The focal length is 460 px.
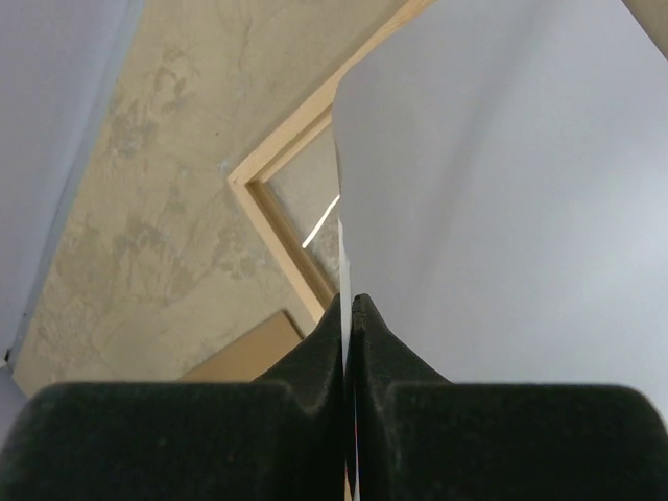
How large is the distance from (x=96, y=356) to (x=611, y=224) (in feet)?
1.892

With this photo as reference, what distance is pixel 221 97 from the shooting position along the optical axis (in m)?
0.379

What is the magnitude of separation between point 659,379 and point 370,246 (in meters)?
0.197

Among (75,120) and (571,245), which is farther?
(75,120)

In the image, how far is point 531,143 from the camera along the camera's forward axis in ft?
0.871

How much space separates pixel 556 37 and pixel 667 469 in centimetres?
27.8

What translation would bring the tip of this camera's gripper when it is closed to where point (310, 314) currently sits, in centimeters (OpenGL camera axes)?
(-2.6, -3.8, -24.4)

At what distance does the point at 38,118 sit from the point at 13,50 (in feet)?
0.256

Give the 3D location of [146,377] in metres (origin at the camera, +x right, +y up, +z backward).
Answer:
(-0.218, -0.148, -0.535)

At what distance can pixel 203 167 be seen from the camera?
408 millimetres

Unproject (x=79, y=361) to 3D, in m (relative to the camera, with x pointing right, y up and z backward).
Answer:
(-0.328, -0.144, -0.597)

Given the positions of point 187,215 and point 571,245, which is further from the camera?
point 187,215

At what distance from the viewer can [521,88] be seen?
0.262 metres

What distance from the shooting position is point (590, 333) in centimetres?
27.3

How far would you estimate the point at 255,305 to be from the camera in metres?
0.422

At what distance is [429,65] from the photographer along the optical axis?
27.8cm

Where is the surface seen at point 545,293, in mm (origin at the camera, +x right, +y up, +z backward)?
(134, -28, -280)

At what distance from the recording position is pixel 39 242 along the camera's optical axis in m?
0.567

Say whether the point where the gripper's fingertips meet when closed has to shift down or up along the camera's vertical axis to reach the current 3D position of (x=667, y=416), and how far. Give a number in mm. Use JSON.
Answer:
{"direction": "down", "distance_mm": 86}

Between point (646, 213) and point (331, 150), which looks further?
point (331, 150)

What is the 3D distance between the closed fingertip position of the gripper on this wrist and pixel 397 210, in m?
0.157

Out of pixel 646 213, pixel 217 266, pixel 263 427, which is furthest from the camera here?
pixel 217 266

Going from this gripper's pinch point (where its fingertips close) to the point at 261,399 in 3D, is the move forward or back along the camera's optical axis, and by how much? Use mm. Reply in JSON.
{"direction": "back", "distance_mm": 115}

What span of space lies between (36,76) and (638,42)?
459mm

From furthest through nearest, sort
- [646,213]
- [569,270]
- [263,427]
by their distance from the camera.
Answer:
[569,270] > [646,213] > [263,427]

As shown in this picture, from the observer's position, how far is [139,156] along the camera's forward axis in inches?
17.46
